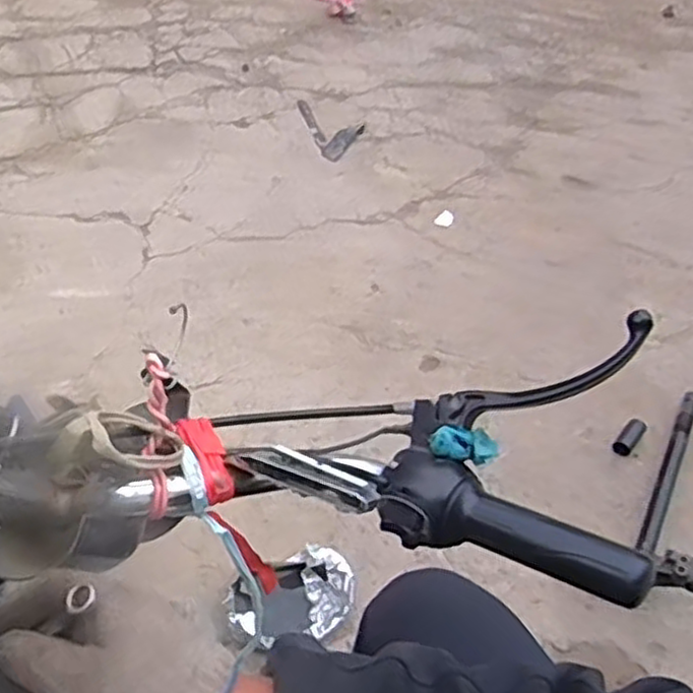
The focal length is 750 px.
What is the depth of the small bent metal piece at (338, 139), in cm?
158.1
